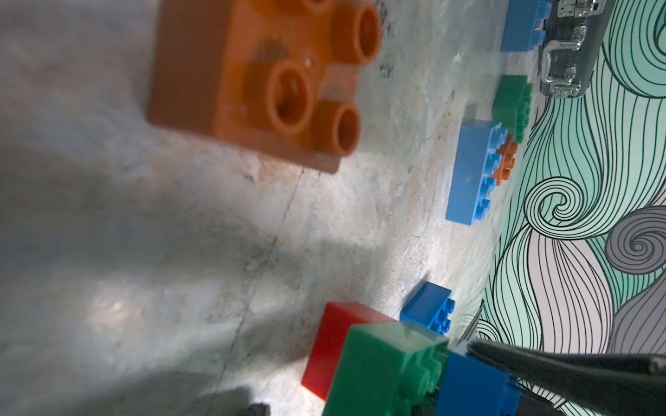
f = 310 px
Q1. What's the distance to the red brick @ column 332, row 343 from the camera position, in centimeters?
A1. 11.3

Q2. Which is the far one, the spot at column 397, row 241 or the spot at column 177, row 414?
A2. spot at column 397, row 241

Q3. How far from the camera would you say the spot at column 565, row 271 is, in centimeters?
A3. 64.0

